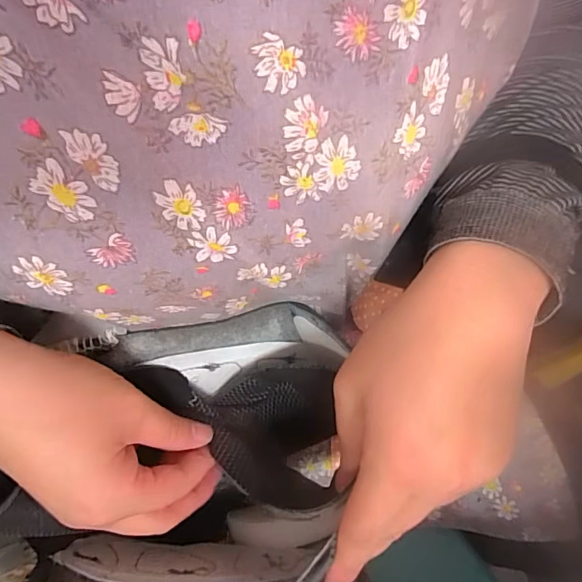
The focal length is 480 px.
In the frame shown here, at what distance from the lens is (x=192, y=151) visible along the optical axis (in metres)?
0.17

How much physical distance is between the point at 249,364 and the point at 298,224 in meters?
0.12

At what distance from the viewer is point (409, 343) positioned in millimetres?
202

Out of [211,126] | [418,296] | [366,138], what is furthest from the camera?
[418,296]

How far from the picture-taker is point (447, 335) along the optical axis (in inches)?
7.80

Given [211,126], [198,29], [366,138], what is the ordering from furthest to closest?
[366,138], [211,126], [198,29]

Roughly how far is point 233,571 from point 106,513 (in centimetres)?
8.8

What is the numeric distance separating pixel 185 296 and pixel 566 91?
22.2 cm

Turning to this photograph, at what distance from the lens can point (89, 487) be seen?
0.646 feet

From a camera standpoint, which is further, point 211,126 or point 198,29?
point 211,126

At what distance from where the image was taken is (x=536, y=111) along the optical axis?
25.4 cm

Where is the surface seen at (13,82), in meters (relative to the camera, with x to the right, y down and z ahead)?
(-0.085, -0.064, 0.147)

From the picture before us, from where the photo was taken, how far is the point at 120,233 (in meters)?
0.18

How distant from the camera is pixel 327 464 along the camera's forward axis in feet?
1.22

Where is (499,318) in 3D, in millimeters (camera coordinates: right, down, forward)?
(87, 12, 202)

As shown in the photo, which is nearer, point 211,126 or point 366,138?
point 211,126

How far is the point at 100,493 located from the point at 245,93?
0.17m

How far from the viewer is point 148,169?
16.7 centimetres

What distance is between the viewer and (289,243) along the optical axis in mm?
218

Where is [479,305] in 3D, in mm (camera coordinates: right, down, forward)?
(77, 6, 200)

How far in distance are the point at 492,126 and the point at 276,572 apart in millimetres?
264

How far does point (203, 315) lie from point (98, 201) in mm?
100

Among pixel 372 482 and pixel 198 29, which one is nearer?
pixel 198 29
